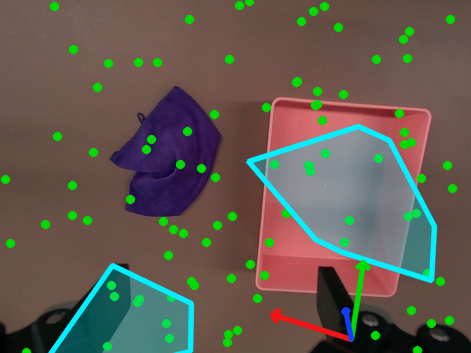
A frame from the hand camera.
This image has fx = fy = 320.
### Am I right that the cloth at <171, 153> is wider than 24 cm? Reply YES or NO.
NO

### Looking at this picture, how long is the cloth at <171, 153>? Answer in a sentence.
The overall length of the cloth at <171, 153> works out to 23.8 cm.

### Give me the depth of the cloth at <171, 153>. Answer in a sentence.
Seen from the camera, the cloth at <171, 153> lies at a depth of 56.3 cm.

